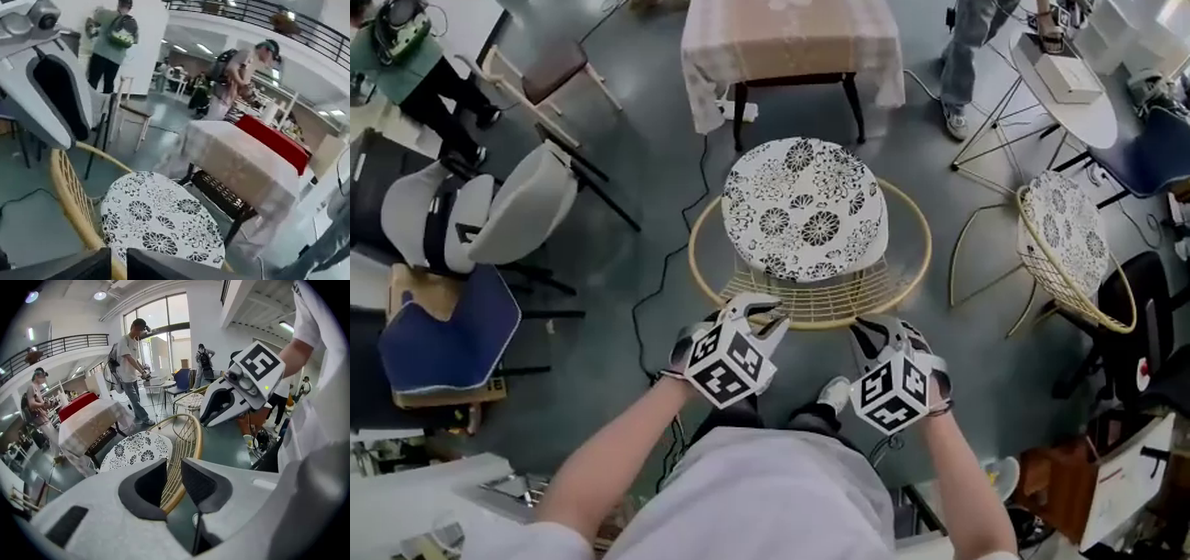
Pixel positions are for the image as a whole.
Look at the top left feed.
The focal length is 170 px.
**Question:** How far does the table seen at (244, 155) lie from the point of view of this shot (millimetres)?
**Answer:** 782 millimetres

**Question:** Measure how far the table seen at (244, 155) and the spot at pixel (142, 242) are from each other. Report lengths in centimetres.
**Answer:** 59.0 centimetres

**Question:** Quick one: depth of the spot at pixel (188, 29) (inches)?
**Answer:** 190.0 inches

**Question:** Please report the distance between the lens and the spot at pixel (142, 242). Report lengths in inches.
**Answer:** 15.6 inches

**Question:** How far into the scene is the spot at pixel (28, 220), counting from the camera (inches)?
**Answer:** 23.3 inches

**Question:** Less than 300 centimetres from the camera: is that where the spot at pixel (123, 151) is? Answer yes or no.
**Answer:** Yes

